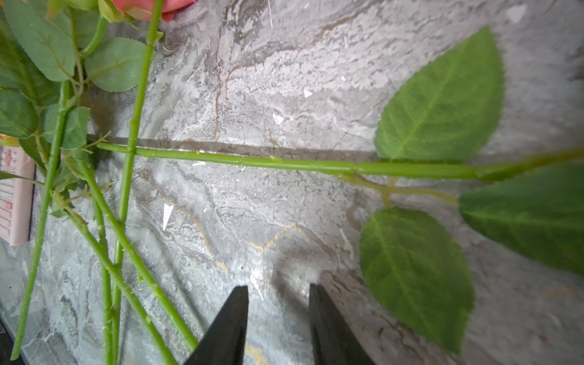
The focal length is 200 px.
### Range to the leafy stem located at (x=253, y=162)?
0.103 metres.

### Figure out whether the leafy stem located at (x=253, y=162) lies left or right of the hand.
Left.

